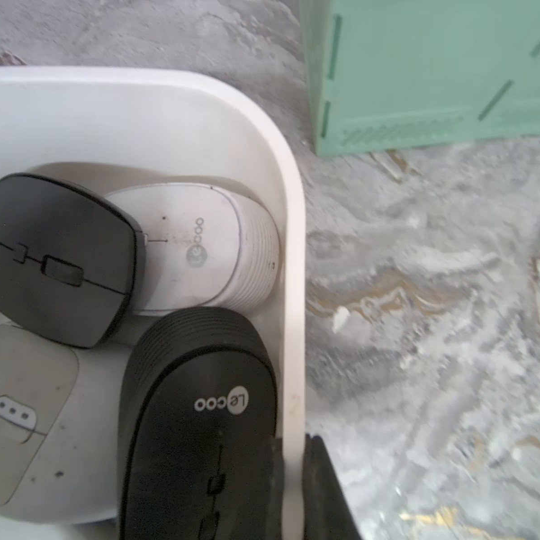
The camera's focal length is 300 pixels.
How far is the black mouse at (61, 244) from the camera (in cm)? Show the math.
Physical size ≈ 5.8 cm
Opposite edges: (23, 327), (87, 191)
Apparent size = √((87 - 23)² + (327 - 191)²) = 150 px
Distance from the camera = focal length × physical size / apparent size = 300 × 5.8 / 150 = 11.6 cm
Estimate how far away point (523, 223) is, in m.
0.16
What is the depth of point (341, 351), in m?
0.15
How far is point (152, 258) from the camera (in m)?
0.12
